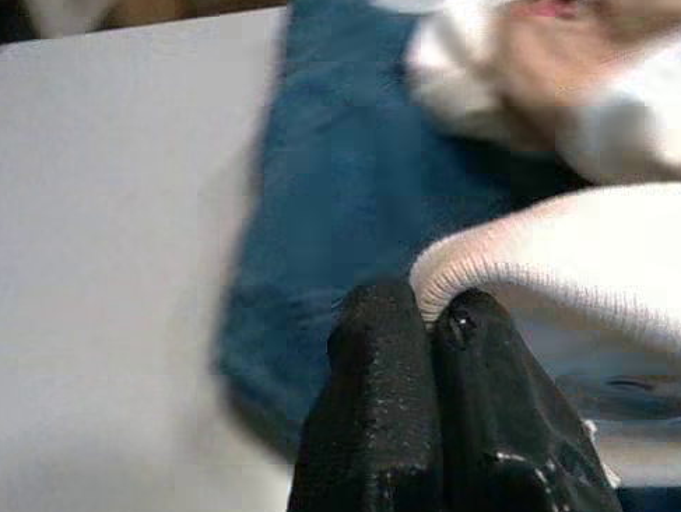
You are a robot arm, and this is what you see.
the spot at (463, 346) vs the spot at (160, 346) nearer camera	spot at (463, 346)
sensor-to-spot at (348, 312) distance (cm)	8
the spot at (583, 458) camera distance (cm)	6
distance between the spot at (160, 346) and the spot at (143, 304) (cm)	3
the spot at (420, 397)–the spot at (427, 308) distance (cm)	2
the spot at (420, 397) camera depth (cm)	7
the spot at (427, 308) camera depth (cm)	8
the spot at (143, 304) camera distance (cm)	26
